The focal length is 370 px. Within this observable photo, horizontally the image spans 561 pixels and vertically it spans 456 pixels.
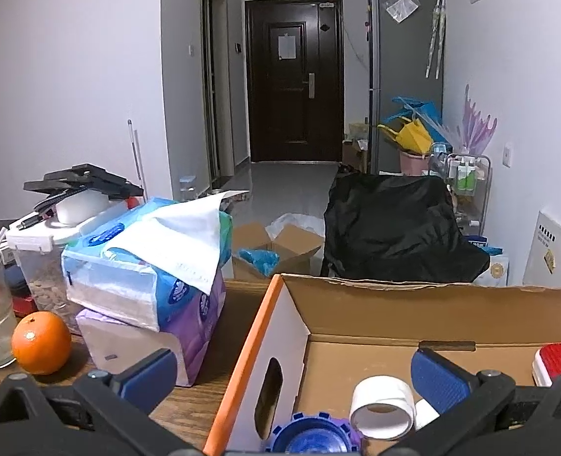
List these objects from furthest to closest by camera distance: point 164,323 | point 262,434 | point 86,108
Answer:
1. point 86,108
2. point 164,323
3. point 262,434

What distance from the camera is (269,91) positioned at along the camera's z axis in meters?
4.346

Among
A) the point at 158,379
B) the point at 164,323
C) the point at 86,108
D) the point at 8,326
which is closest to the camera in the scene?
the point at 158,379

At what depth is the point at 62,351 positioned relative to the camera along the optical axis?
288 mm

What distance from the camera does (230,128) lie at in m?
3.837

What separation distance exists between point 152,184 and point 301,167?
6.855 feet

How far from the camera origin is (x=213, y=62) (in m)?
3.573

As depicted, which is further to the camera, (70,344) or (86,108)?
(86,108)

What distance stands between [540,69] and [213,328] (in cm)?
150.1

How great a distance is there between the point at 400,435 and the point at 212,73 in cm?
378.3

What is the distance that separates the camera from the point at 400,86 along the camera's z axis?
8.389ft

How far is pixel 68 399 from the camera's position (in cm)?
7.9

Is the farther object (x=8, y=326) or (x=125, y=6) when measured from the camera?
(x=125, y=6)

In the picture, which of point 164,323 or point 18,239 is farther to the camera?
point 18,239

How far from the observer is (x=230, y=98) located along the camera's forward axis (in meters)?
3.781

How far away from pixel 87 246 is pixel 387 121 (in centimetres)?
257.9

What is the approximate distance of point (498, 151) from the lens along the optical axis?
156.8cm

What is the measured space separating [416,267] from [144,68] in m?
2.172

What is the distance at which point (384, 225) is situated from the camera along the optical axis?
1.347 metres

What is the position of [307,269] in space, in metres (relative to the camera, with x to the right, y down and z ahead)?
(0.119, 0.183, 1.637)

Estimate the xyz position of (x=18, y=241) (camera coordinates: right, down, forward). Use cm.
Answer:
(-26.3, 0.7, 30.1)

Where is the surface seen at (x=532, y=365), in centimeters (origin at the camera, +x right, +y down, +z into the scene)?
(22.4, 11.8, 25.4)

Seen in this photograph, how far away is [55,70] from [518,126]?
3086 millimetres
